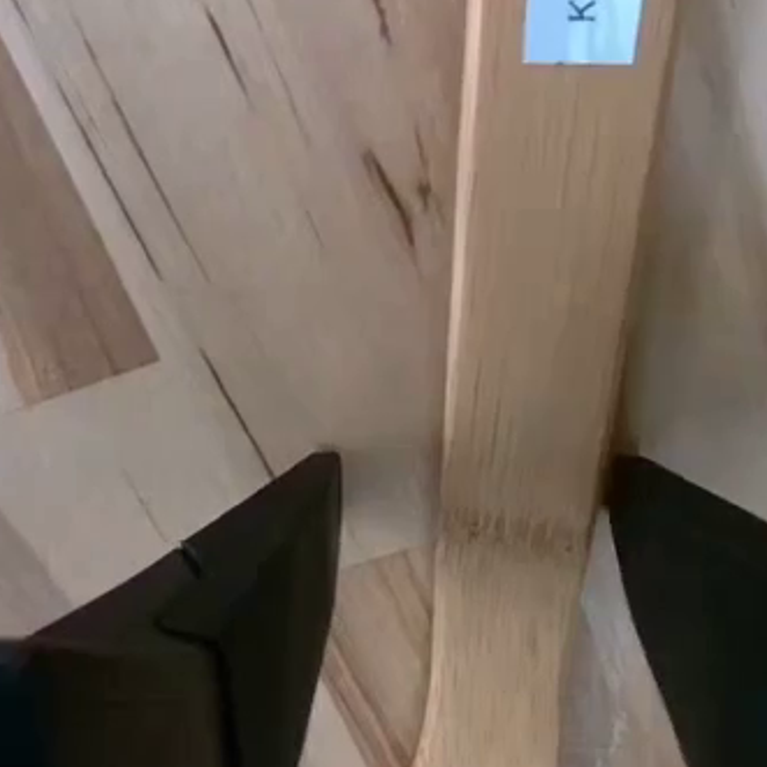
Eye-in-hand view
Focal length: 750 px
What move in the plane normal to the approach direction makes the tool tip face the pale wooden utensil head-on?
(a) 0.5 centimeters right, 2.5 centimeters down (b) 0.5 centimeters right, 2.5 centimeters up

(b) 0.5 centimeters right, 2.5 centimeters up

